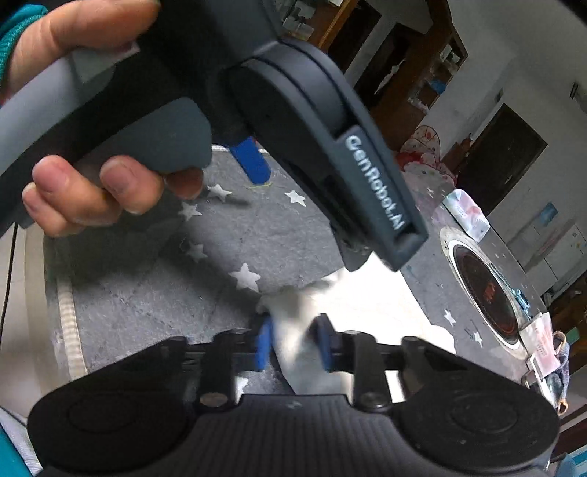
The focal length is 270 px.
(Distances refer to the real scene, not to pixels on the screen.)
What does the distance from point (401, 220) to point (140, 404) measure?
0.09 meters

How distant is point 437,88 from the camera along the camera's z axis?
3.10 m

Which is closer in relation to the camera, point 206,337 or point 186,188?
point 186,188

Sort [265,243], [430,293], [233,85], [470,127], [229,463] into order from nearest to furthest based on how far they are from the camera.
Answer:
[229,463] < [233,85] < [265,243] < [430,293] < [470,127]

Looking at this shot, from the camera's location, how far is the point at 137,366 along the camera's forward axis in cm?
6.4

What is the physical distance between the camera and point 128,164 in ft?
0.25

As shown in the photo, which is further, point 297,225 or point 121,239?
point 297,225

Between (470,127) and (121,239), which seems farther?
(470,127)

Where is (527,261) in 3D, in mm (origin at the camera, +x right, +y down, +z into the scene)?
(3944, 115, 3318)

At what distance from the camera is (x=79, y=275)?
13.1 centimetres

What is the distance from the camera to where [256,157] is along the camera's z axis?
0.19m

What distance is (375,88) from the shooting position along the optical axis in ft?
11.53

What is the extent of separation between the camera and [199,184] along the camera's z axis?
11.0cm

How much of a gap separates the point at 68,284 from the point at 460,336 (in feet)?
1.26

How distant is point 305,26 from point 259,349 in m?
2.39

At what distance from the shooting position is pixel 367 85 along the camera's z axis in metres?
3.84

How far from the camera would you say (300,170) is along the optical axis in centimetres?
9.5

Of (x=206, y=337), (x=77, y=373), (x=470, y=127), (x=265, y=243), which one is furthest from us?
(x=470, y=127)

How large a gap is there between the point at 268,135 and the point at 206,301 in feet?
0.39

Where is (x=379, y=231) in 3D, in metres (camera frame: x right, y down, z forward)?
(0.028, -0.007, 0.085)

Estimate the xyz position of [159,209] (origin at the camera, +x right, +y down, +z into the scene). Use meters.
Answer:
(-0.107, -0.036, 0.197)

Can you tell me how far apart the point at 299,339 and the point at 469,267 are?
45.7 centimetres

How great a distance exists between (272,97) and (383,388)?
8.1 centimetres
